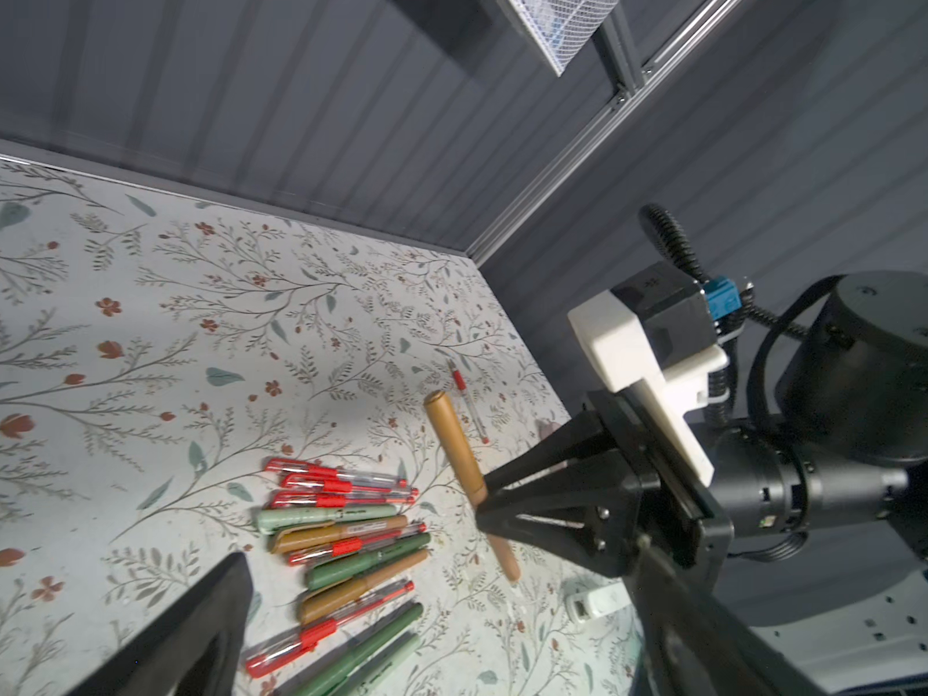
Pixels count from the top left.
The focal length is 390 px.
The separation between the fingertips and the pen cap at column 349, row 566 measures 27 cm.
